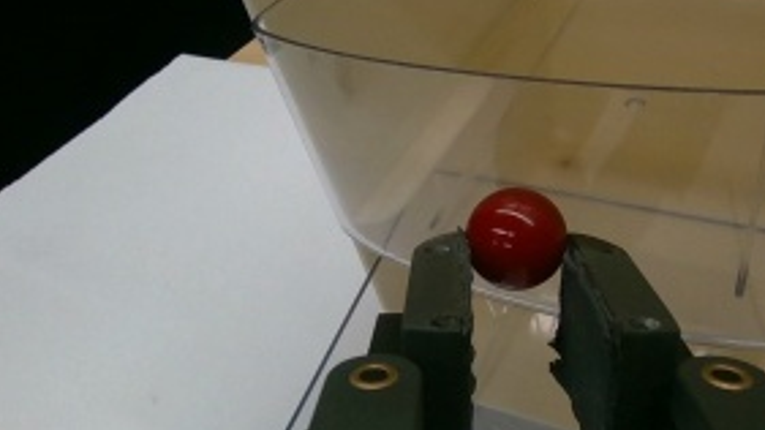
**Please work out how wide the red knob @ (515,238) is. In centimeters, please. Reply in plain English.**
From the image, the width of the red knob @ (515,238) is estimated at 1.8 centimeters.

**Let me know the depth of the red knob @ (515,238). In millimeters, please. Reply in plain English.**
The red knob @ (515,238) is at a depth of 105 millimeters.

